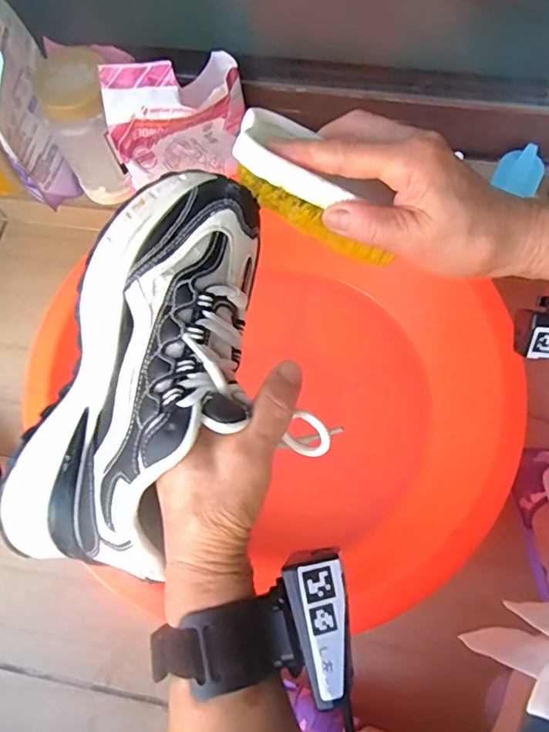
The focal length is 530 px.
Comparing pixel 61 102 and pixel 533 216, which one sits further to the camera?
pixel 61 102

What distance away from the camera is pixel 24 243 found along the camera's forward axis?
2.759ft

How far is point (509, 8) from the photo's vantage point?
0.836 meters

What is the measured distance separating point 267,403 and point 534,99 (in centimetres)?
64.4

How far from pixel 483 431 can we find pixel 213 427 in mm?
407

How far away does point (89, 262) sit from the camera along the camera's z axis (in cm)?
30.4

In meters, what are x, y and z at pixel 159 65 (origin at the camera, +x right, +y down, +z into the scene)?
(-0.134, -0.349, 0.618)

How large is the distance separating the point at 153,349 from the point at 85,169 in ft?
1.760

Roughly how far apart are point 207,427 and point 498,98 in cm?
66.4

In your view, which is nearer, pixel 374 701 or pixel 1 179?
pixel 374 701

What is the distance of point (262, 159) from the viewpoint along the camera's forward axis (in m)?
0.298

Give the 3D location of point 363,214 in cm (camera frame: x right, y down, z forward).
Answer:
(5.1, -8.6, 30.2)

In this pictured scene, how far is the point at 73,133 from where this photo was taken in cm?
65.8

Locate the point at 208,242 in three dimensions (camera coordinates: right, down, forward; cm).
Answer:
(-3.6, -6.8, 29.3)

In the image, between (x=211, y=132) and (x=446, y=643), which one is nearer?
(x=446, y=643)

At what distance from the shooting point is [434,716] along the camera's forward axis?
1.915 feet

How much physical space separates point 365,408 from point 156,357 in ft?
1.579

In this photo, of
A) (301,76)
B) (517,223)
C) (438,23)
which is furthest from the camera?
(438,23)

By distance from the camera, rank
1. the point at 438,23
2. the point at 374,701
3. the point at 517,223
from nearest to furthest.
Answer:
the point at 517,223 → the point at 374,701 → the point at 438,23

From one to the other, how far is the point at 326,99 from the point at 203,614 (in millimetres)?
673

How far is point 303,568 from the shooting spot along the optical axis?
264mm

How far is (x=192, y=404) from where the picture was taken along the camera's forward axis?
0.260 m

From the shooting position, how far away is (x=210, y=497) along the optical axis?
0.254m
